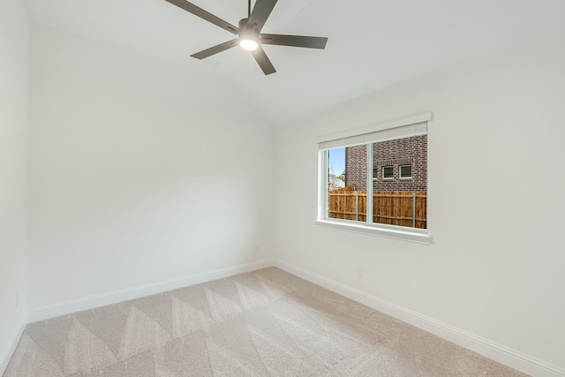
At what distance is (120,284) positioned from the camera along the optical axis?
117 inches

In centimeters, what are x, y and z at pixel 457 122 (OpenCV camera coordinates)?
(151, -57, 219)

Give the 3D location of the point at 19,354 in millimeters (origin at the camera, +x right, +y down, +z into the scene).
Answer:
(-2096, 1324, 2020)

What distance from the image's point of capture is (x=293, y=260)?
155 inches

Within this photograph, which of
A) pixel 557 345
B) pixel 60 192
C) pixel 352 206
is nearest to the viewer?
pixel 557 345

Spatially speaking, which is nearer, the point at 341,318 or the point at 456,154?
the point at 456,154

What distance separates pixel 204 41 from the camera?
2801 millimetres

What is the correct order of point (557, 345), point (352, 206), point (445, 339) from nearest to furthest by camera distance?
point (557, 345) < point (445, 339) < point (352, 206)

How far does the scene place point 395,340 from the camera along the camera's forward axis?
222 centimetres

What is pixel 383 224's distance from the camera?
9.57ft

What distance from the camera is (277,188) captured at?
4.27 m

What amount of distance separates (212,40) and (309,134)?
5.53ft

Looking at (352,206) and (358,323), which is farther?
(352,206)

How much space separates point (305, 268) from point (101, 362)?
248 cm

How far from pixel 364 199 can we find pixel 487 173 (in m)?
1.36

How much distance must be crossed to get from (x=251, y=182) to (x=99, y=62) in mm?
2379

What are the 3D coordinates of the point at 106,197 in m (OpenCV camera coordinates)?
(-2.00, 0.10, 2.88)

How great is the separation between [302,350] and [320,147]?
240 centimetres

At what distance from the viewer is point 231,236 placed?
385 centimetres

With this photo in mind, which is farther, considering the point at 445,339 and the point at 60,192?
the point at 60,192

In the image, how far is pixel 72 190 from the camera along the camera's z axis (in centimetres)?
270

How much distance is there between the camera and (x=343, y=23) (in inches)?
88.3

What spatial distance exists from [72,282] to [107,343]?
95cm
